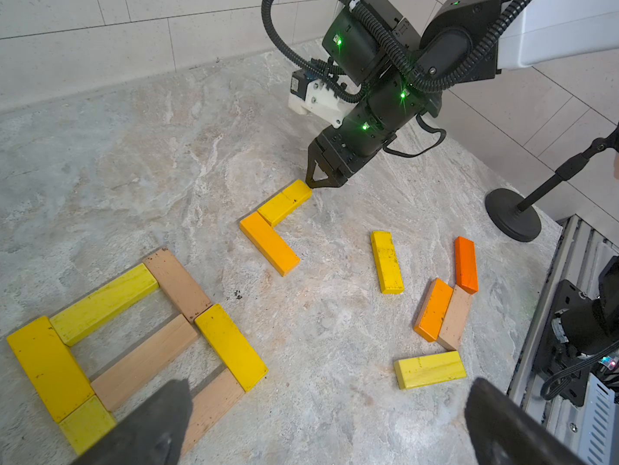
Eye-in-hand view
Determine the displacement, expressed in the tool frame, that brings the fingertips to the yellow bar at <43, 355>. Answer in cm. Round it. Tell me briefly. It's 25 cm left, 13 cm down and 12 cm forward.
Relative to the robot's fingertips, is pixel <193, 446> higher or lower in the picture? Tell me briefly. Pixel <193, 446> is lower in the picture.
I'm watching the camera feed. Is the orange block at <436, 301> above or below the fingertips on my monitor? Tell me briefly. In the photo, the orange block at <436, 301> is above the fingertips.
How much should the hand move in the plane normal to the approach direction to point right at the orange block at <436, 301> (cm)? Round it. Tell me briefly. Go 15 cm right and 19 cm down.
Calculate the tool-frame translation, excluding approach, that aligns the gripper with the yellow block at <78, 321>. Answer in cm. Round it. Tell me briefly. Move 24 cm left and 12 cm down.
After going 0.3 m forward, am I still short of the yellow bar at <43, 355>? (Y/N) N.
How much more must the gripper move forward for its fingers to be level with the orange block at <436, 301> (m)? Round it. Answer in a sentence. The gripper's remaining advance to be level with the orange block at <436, 301> is 0.25 m.
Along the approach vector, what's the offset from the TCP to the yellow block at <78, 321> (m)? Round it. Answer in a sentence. Along the gripper's pointing direction, the yellow block at <78, 321> lies ahead of the fingertips by 0.15 m.
